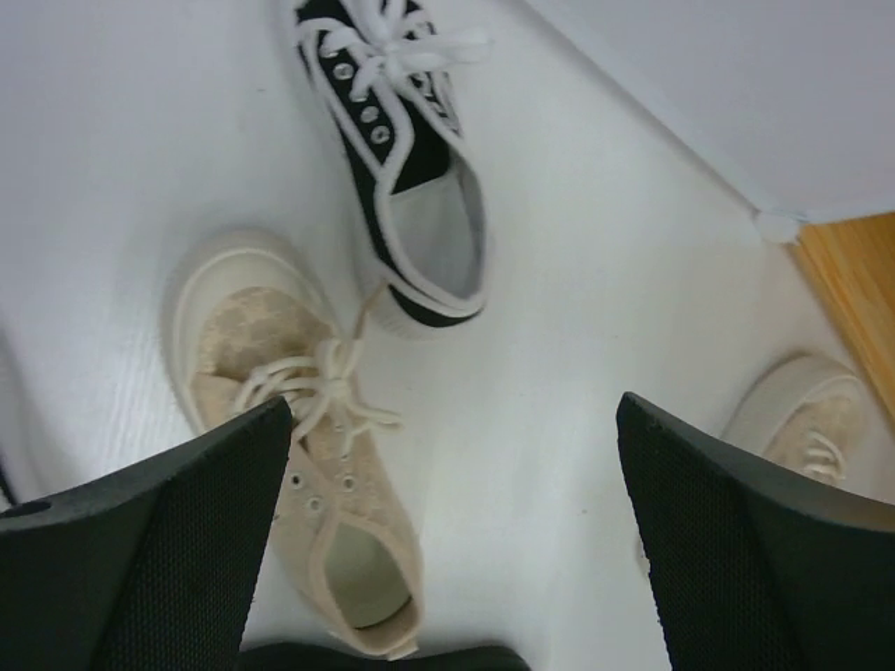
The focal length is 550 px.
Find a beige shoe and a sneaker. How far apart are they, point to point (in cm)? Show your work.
Beige shoe: pixel (253, 336), depth ≈ 29.2 cm
Sneaker: pixel (800, 418), depth ≈ 43.2 cm
Gap in the image plane ≈ 38.8 cm
Depth gap = 43.2 - 29.2 = 14.0 cm
Straight-line distance = sqrt(gap in the image plane^2 + depth gap^2) = sqrt(38.8^2 + 14.0^2) = 41.2 cm
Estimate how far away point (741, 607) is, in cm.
8.2
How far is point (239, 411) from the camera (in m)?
0.28
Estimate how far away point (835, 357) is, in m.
0.52
